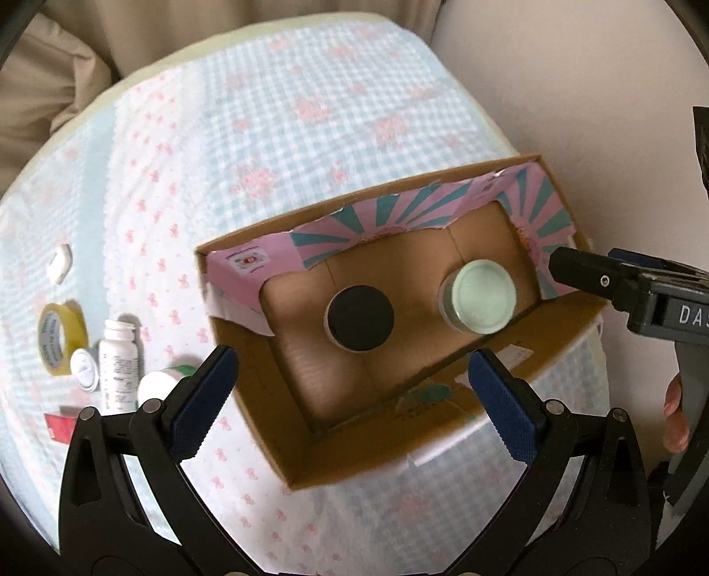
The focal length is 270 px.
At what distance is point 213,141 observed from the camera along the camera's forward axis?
1.005 ft

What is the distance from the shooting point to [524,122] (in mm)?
419

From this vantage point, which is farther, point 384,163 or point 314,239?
point 384,163

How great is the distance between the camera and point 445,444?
0.153 meters

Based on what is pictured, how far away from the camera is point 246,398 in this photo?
0.537 feet

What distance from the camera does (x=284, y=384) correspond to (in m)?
0.243

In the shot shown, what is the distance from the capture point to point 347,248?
0.269 meters

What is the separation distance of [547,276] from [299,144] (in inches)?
13.34

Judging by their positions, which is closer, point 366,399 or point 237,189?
point 366,399

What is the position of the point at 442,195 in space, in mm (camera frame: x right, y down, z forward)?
(80, -73, 223)

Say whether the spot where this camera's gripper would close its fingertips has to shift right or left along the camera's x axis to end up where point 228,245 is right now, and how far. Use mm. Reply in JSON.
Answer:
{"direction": "left", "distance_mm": 86}

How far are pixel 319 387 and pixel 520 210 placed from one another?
29.1 cm

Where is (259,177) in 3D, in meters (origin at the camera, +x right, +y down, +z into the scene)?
(-0.112, -0.122, 0.300)

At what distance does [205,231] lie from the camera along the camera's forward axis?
0.917ft

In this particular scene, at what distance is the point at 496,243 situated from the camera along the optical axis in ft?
1.002

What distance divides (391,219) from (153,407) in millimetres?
222

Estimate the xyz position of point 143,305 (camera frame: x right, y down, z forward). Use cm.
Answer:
(-24.6, 3.3, 25.1)

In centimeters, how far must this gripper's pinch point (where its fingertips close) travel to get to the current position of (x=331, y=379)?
14.3

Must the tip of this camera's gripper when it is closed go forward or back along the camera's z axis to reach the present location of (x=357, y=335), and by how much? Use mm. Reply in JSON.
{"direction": "forward", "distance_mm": 98}

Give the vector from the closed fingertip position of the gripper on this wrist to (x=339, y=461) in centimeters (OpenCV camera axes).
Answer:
(-0.8, 9.8, 3.4)

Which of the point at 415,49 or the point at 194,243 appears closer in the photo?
the point at 194,243

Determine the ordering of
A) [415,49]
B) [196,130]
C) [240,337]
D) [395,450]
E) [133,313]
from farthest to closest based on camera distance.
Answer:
[415,49] → [196,130] → [133,313] → [240,337] → [395,450]

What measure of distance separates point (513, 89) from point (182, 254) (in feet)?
2.207

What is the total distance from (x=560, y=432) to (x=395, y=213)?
206 mm

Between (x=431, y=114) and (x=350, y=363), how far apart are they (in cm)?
37.0

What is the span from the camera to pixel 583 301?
0.209 metres

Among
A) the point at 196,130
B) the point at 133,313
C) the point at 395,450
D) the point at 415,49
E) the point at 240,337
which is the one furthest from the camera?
the point at 415,49
